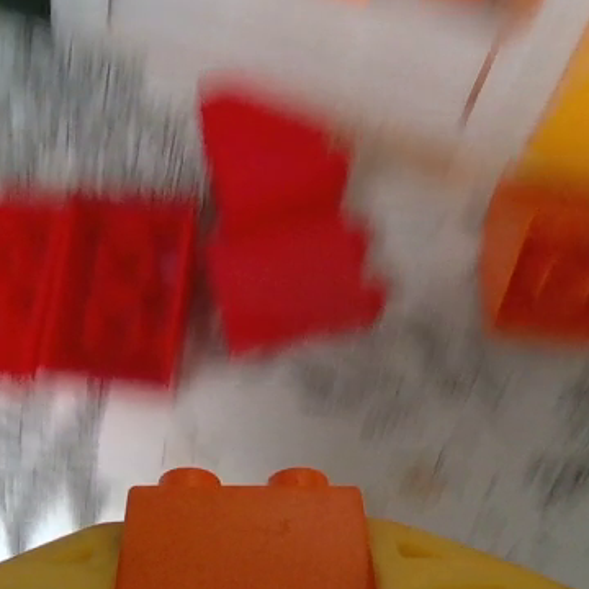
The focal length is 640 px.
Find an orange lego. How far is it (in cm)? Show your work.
Pixel: (565, 256)
Edges: (542, 341), (582, 194)
Apparent size = √((582 − 542)² + (341 − 194)²) = 152 px
Actual size ≈ 3.7 cm
Distance = focal length × actual size ÷ apparent size = 640 × 3.7 ÷ 152 = 15.6 cm
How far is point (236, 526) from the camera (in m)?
0.073
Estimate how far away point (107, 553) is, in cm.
8.1
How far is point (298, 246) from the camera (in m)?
0.162
